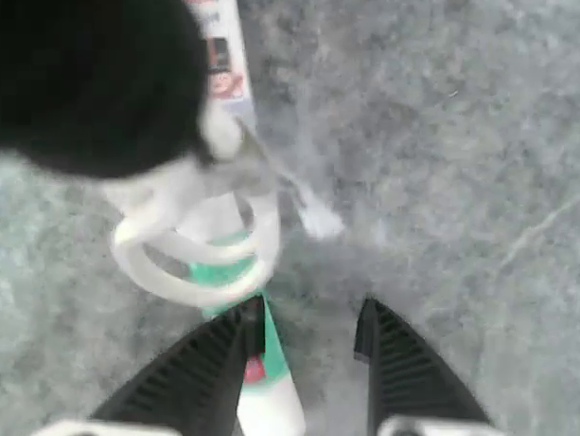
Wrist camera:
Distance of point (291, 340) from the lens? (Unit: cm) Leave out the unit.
15.0
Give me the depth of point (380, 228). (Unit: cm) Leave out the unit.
14.7
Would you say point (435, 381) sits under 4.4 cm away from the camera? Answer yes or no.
No
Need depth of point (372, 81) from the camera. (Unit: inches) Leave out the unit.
5.8
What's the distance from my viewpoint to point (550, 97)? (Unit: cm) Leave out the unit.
14.9
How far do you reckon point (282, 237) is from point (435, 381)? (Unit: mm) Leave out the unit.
71
